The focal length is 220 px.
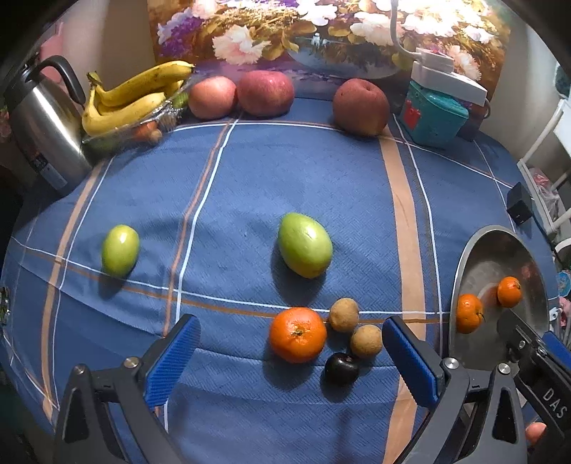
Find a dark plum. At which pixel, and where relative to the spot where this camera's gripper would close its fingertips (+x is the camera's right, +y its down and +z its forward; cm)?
(341, 367), offset (3.7, 4.6, 0.4)

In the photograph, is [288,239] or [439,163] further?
[439,163]

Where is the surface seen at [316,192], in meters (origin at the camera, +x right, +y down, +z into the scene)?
(0.026, -0.058, 0.207)

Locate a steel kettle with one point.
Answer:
[43, 125]

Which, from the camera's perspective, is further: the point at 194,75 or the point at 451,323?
the point at 194,75

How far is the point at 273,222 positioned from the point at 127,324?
17.1cm

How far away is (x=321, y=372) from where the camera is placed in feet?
0.489

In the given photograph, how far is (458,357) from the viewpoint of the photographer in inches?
5.78

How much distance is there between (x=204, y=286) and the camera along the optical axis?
0.568ft

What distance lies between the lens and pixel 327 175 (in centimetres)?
21.6

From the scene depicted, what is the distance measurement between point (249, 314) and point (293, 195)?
0.117 m

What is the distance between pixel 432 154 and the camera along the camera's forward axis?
0.242 metres

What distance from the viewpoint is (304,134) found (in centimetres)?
24.2

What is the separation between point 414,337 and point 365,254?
107 millimetres

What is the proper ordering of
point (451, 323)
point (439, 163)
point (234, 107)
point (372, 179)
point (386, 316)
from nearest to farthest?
point (451, 323), point (386, 316), point (372, 179), point (439, 163), point (234, 107)

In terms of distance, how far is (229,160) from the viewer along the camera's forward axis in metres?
0.226

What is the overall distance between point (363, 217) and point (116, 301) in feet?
0.845

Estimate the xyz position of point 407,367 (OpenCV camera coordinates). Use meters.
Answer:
(0.052, 0.050, 0.076)

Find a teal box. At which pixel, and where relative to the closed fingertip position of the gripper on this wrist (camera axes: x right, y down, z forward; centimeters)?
[432,114], offset (18.8, -21.5, 6.9)

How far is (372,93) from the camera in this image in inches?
7.70
